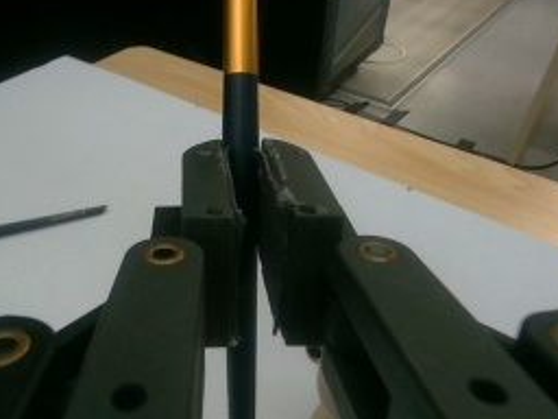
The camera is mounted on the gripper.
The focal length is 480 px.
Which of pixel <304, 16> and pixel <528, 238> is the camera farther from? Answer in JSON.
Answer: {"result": "pixel <304, 16>"}
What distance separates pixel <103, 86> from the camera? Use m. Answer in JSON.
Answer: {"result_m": 0.454}
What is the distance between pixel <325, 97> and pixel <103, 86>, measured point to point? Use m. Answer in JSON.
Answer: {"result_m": 1.410}
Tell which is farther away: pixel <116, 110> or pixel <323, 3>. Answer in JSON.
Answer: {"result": "pixel <323, 3>"}
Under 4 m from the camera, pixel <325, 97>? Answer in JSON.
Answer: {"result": true}
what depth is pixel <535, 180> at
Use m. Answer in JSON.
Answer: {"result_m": 0.404}
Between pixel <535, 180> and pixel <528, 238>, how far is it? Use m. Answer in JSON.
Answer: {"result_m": 0.101}
